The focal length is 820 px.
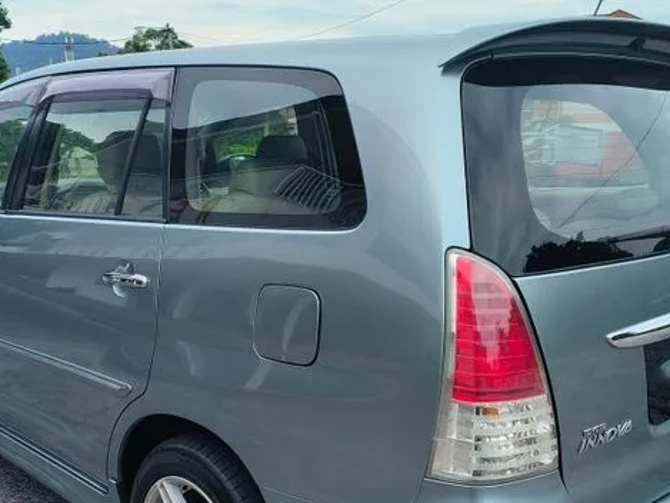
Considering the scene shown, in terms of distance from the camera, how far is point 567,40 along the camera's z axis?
6.71ft

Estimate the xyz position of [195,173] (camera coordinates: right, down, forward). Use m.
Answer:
(-0.41, -0.23, 2.40)

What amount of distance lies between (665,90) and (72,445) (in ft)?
7.17

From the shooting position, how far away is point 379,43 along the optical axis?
2.06 m

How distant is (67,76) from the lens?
307 centimetres

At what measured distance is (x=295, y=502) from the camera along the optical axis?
195cm

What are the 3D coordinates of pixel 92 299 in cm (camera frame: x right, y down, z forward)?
(-76, 15, 256)

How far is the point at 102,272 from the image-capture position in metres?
2.53

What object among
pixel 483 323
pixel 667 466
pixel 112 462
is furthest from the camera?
pixel 112 462

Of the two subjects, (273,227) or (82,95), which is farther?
(82,95)

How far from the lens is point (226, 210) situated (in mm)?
2248

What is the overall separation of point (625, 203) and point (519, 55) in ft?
1.50

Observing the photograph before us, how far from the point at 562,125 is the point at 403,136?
1.47ft

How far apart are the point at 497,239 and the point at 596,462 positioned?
1.84ft

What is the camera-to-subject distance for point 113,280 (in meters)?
2.47

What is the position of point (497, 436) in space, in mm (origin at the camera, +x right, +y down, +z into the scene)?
(337, 384, 1692)

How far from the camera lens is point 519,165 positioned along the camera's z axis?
1857 millimetres

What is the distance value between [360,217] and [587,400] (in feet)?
2.13

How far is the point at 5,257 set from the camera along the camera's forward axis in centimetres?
300

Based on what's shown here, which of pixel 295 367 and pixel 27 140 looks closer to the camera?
pixel 295 367

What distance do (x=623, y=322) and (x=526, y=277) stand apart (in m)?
0.30

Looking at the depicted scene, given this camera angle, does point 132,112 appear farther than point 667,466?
Yes

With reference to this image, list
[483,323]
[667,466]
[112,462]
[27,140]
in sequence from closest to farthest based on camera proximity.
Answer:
1. [483,323]
2. [667,466]
3. [112,462]
4. [27,140]
